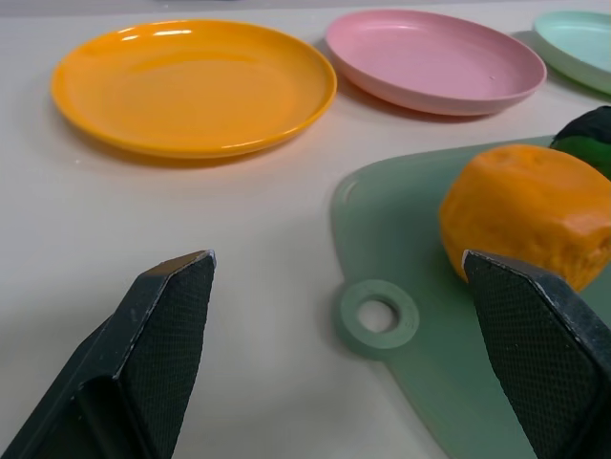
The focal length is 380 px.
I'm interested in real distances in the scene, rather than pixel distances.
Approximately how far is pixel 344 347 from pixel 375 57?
297mm

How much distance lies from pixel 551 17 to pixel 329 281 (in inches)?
18.44

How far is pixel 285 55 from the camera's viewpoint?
336 millimetres

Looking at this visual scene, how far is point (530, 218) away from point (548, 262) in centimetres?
1.8

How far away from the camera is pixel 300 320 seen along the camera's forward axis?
0.17 metres

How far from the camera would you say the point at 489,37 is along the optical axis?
0.38m

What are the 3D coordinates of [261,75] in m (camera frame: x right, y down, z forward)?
(-0.038, -0.135, 0.324)

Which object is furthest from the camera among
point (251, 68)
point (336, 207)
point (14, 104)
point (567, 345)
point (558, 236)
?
point (251, 68)

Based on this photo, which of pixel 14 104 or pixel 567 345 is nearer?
pixel 567 345

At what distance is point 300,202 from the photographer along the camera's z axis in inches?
8.82

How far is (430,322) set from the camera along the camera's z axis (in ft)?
0.56

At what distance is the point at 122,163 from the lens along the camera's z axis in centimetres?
23.6

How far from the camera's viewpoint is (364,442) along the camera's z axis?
0.449 feet

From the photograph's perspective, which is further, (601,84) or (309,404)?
(601,84)

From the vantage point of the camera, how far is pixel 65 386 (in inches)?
2.21

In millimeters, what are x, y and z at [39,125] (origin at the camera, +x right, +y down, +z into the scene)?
(-183, -73, 255)

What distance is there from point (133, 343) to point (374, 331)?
0.12 m

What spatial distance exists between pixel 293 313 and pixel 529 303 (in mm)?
113

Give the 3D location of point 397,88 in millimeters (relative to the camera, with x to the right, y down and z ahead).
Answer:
(69, -107, 280)

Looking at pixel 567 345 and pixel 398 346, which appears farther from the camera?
pixel 398 346

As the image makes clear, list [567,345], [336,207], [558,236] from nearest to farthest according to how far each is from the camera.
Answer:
[567,345] < [558,236] < [336,207]

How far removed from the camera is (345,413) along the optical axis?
14.3 centimetres

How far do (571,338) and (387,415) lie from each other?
3.84 inches
